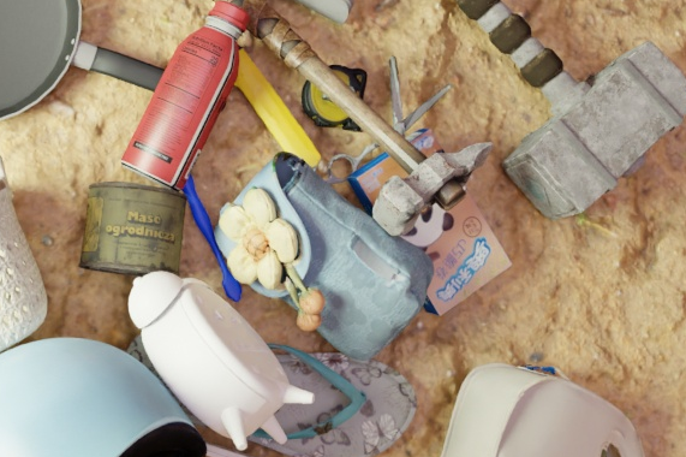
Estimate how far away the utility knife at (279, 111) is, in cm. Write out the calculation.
Opposite edges: (239, 60), (317, 166)
True span across the view: about 12.5 cm
Span in the image = sqrt((317 - 239)^2 + (166 - 60)^2) = 132 px
Focal length: about 1100 px
Distance = focal length * true span / span in the image = 1100 * 12.5 / 132 = 104.2 cm
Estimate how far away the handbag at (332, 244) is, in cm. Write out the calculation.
Opposite edges: (253, 176), (405, 328)
True span across the view: about 18.9 cm
Span in the image = sqrt((405 - 253)^2 + (328 - 176)^2) = 215 px
Distance = focal length * true span / span in the image = 1100 * 18.9 / 215 = 96.7 cm
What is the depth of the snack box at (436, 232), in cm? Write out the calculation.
Opposite edges: (382, 153), (470, 295)
True span across the view: about 15.6 cm
Span in the image = sqrt((470 - 382)^2 + (295 - 153)^2) = 167 px
Distance = focal length * true span / span in the image = 1100 * 15.6 / 167 = 102.8 cm
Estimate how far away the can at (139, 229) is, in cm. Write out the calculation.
Opposite edges: (84, 228), (183, 228)
True span across the view: about 8.8 cm
Span in the image = 183 - 84 = 99 px
Distance = focal length * true span / span in the image = 1100 * 8.8 / 99 = 97.8 cm
